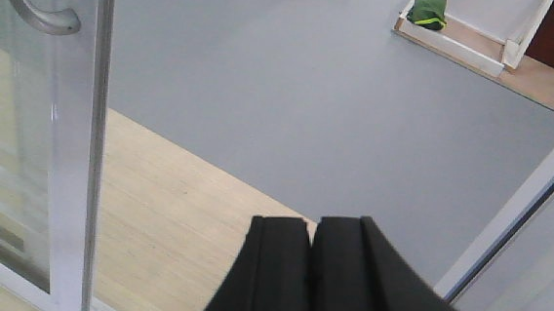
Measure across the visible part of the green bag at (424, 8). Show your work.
Physical size ≈ 19.9 cm
Opposite edges: (411, 8), (445, 10)
Size in the image = √((445 − 411)² + (10 − 8)²) = 34 px
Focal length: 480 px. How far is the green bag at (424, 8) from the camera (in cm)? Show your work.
Distance from the camera = focal length × physical size / size in the image = 480 × 19.9 / 34 = 280.9 cm
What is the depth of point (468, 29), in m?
3.098
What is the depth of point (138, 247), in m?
1.235
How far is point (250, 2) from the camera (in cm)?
248.5
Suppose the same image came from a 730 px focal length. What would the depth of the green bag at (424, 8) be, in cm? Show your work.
Distance from the camera = focal length × physical size / size in the image = 730 × 19.9 / 34 = 427.3 cm
